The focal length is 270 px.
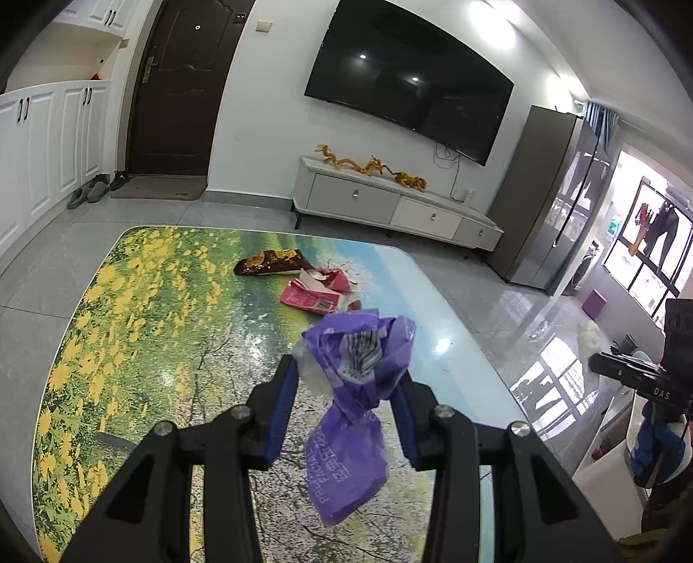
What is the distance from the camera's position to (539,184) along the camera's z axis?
66.83 inches

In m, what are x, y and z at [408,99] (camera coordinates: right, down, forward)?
(0.445, -1.302, 1.408)

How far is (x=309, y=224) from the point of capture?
5.664 feet

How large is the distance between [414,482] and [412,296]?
12.09 inches

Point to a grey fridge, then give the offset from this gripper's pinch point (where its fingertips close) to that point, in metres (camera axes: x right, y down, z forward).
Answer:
[550,194], offset (1.748, -0.854, 1.476)

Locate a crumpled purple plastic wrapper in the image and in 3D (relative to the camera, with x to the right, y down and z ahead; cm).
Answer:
(356, 389), at (0.5, 3.8, 10.0)

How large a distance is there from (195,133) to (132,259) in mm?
2087

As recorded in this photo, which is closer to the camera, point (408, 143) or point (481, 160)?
point (408, 143)

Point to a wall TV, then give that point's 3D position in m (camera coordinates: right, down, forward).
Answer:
[411,77], at (0.464, -1.434, 1.302)

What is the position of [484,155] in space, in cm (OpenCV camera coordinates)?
(120.4, -115.7, 180.2)

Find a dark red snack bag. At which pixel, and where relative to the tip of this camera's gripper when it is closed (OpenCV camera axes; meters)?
(272,260), offset (-0.097, -0.079, 0.231)

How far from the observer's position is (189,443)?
0.210 ft

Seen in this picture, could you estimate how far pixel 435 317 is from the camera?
0.416 m

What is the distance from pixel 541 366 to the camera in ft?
4.065

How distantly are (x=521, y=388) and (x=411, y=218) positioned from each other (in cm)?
131.5

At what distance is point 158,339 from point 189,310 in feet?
0.184

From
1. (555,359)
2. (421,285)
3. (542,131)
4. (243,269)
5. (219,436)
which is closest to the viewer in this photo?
(219,436)

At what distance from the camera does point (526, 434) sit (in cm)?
5.9

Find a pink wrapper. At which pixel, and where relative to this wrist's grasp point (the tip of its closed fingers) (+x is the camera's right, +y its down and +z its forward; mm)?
(309, 298), offset (-41, -27, 207)

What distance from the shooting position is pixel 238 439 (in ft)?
0.220

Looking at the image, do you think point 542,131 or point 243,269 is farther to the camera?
point 542,131

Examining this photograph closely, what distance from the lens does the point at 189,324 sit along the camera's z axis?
0.859 ft

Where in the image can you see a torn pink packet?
(334,276)
